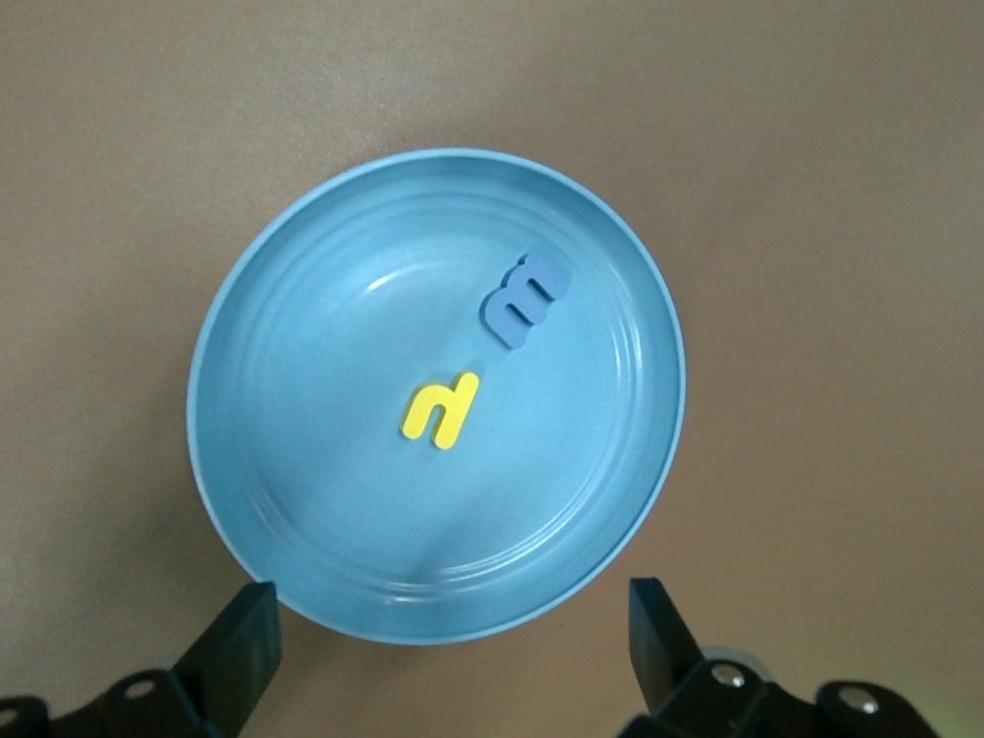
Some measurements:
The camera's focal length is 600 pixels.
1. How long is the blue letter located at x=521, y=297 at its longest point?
0.038 m or so.
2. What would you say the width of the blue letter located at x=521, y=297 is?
Approximately 0.023 m.
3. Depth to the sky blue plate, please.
Roughly 0.216 m.
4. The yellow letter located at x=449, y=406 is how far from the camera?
About 0.241 m.
